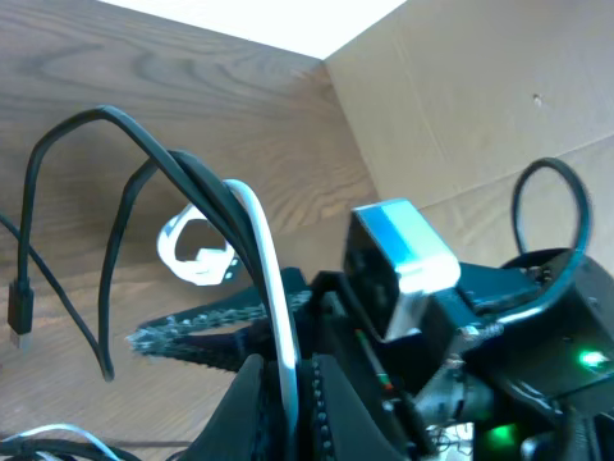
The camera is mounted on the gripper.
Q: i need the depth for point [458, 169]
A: The distance from the camera to point [458, 169] is 0.878 meters.
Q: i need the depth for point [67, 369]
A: The distance from the camera to point [67, 369] is 0.346 meters.
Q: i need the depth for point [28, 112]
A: The distance from the camera to point [28, 112] is 0.388 meters.
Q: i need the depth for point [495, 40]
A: The distance from the camera to point [495, 40] is 0.793 meters.
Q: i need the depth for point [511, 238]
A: The distance from the camera to point [511, 238] is 0.854 meters.
